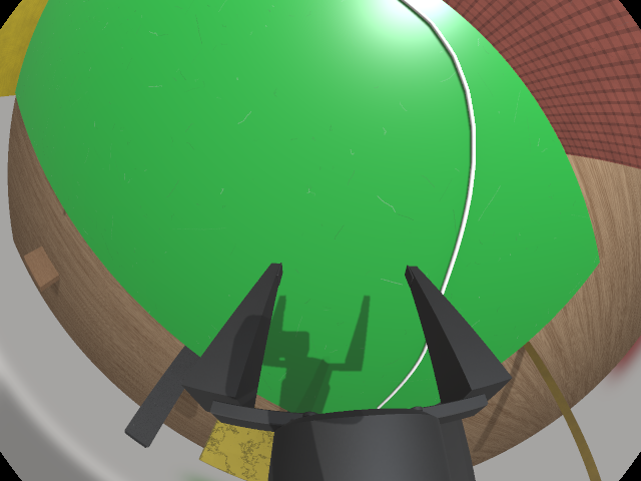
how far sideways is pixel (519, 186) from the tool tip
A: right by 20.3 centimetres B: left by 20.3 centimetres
A

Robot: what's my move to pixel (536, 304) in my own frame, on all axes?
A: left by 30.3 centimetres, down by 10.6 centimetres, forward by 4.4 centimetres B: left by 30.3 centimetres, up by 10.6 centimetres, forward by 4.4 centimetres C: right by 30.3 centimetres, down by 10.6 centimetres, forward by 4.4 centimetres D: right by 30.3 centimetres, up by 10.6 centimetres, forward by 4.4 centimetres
C

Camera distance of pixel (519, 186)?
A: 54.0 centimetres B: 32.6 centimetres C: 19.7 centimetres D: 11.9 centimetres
C

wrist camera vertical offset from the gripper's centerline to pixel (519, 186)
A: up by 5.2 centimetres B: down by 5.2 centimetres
A

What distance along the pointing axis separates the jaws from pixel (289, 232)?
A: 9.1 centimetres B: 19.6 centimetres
A

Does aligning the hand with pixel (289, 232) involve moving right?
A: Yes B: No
B

